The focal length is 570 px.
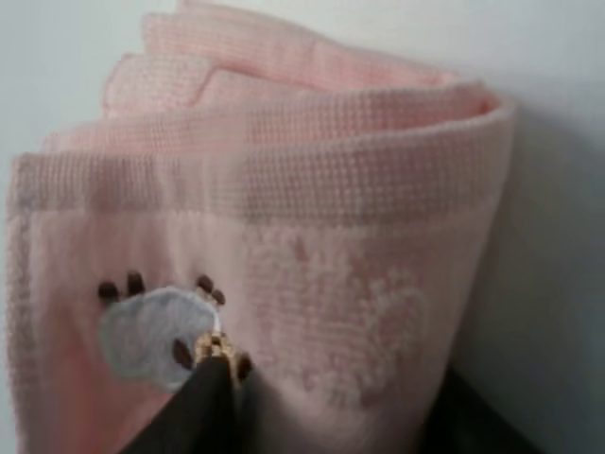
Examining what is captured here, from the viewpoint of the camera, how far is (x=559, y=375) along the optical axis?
100mm

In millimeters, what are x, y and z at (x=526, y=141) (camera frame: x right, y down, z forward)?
(38, -15, 99)

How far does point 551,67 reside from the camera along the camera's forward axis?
95mm

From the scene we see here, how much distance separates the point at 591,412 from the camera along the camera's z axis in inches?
3.82

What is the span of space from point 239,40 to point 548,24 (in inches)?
2.64

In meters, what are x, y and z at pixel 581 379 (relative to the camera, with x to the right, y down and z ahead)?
(0.046, 0.025, 0.098)

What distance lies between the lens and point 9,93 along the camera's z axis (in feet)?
0.796

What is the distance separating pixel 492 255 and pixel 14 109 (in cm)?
21.3

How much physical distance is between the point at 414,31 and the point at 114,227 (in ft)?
0.252

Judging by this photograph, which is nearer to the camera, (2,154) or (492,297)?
(492,297)

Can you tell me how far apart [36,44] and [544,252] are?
0.203 metres

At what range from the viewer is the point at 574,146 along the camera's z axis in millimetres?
95

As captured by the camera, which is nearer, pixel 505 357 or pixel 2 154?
pixel 505 357

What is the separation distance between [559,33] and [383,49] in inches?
1.34

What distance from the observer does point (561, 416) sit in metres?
0.101

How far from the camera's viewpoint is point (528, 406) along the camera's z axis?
0.104 meters

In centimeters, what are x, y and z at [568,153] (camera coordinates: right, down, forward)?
(4.3, -1.2, 9.5)

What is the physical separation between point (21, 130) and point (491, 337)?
21.0 cm

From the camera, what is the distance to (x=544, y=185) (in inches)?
3.86

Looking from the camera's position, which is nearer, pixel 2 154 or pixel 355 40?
pixel 355 40

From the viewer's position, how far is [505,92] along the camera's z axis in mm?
101
